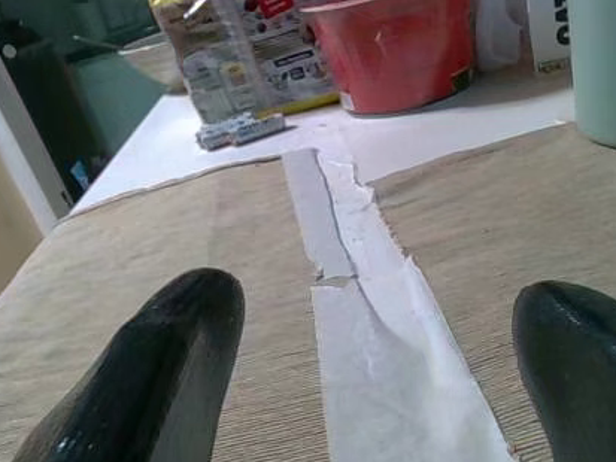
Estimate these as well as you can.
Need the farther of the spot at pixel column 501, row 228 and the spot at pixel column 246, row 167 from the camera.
spot at pixel column 246, row 167

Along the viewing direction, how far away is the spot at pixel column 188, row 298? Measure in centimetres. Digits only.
8.9

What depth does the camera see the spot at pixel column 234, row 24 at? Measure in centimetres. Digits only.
47.4

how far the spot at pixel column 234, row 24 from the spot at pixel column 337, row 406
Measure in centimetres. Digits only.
37.4

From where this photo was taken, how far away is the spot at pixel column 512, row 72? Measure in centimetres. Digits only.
41.9

